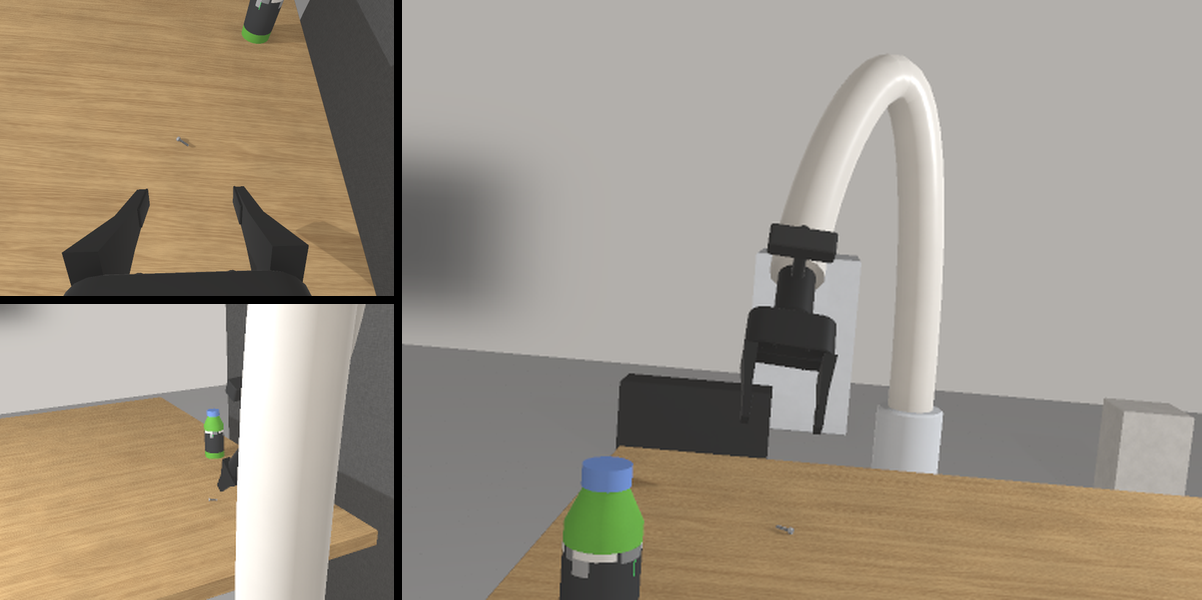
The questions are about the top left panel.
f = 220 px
Which is further into the scene, the spot at (x=8, y=0) or the spot at (x=224, y=135)?
It's the spot at (x=8, y=0).
Which is further into the scene, the spot at (x=72, y=93) or the spot at (x=276, y=179)?
It's the spot at (x=72, y=93).
Which is further into the scene, the spot at (x=0, y=81) or the spot at (x=321, y=190)?
It's the spot at (x=0, y=81).
Q: distance between the bolt at (x=182, y=141) and the spot at (x=8, y=0)?
It's about 405 mm.
How long would a straight line from the spot at (x=151, y=158) to the spot at (x=0, y=81) be?
roughly 234 mm
If you stretched a string from the spot at (x=224, y=135) straight to the spot at (x=321, y=190), how long would it be?
About 128 mm.
